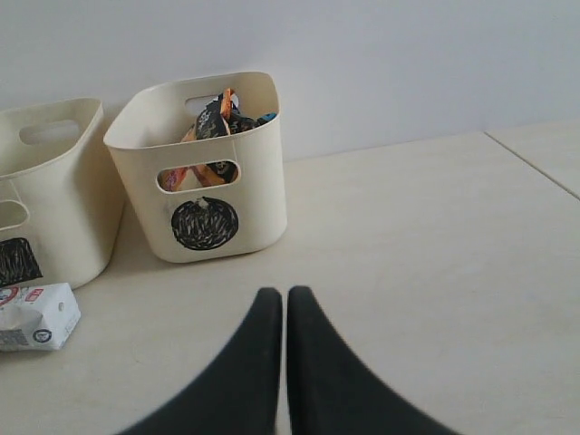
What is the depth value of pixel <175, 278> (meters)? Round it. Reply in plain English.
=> Measured from the camera, pixel <175, 278> is 0.46 meters away.
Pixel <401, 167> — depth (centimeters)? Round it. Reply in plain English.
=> The camera is separated from pixel <401, 167> by 61 centimeters.
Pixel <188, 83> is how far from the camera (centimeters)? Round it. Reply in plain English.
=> Relative to the camera, pixel <188, 83> sits at a depth of 61 centimeters.
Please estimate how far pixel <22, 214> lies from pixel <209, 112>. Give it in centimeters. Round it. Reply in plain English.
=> The 3D distance between pixel <22, 214> and pixel <209, 112> comes to 22 centimeters.
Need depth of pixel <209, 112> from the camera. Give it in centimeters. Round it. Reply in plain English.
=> Pixel <209, 112> is at a depth of 51 centimeters.
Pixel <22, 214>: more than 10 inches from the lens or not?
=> Yes.
